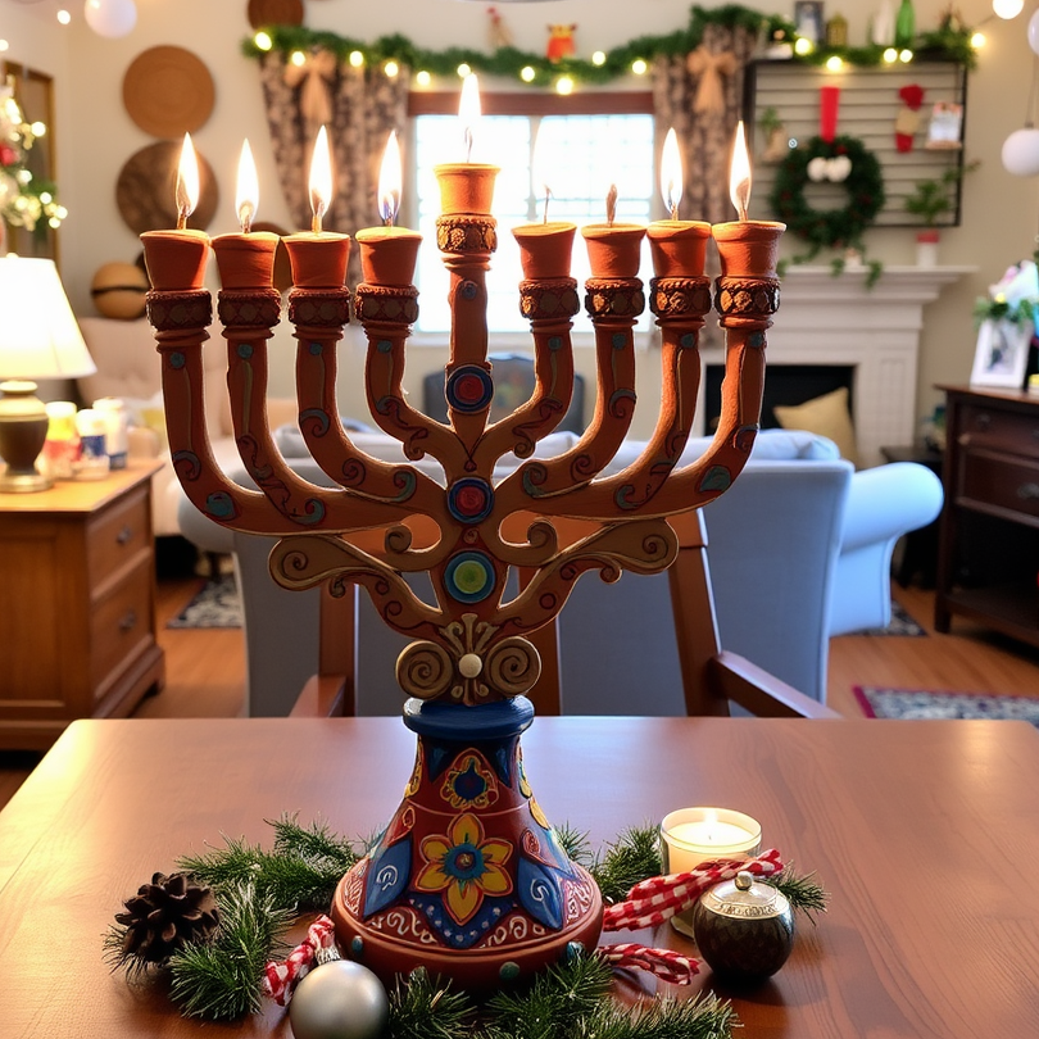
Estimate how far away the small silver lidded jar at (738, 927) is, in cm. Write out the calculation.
Edges: (744, 869), (744, 984)
True span: about 8.0 cm
Span in pixels = 984 - 869 = 115 px
Focal length: about 1380 px
Distance from the camera = focal length * true span / span in pixels = 1380 * 8.0 / 115 = 96.0 cm
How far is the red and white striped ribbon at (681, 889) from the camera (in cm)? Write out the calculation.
Edges: (601, 926), (776, 850)
True span: about 14.2 cm
Span in pixels = sqrt((776 - 601)^2 + (926 - 850)^2) = 191 px
Distance from the camera = focal length * true span / span in pixels = 1380 * 14.2 / 191 = 102.6 cm
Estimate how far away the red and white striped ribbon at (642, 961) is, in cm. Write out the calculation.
Edges: (598, 947), (696, 973)
True span: about 7.1 cm
Span in pixels = sqrt((696 - 598)^2 + (973 - 947)^2) = 101 px
Distance from the camera = focal length * true span / span in pixels = 1380 * 7.1 / 101 = 97.0 cm
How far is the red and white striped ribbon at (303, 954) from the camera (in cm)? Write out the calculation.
Edges: (333, 923), (267, 992)
True span: about 6.5 cm
Span in pixels = sqrt((333 - 267)^2 + (992 - 923)^2) = 95 px
Distance from the camera = focal length * true span / span in pixels = 1380 * 6.5 / 95 = 94.4 cm
